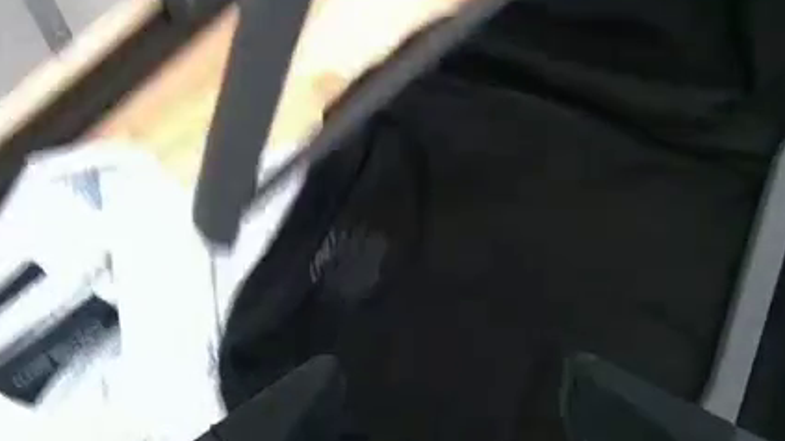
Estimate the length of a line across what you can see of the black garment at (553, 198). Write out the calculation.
Actual size ≈ 23.9 cm
Opposite edges: (425, 76), (713, 351)
Size in pixels = √((713 - 425)² + (351 - 76)²) = 398 px
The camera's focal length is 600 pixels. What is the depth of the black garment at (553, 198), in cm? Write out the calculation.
Distance = focal length × actual size / size in pixels = 600 × 23.9 / 398 = 36.0 cm
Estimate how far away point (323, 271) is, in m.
0.321
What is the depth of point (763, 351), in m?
0.361
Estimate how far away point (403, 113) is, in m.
0.348
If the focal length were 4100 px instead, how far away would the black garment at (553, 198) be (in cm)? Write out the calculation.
Distance = focal length × actual size / size in pixels = 4100 × 23.9 / 398 = 246.2 cm
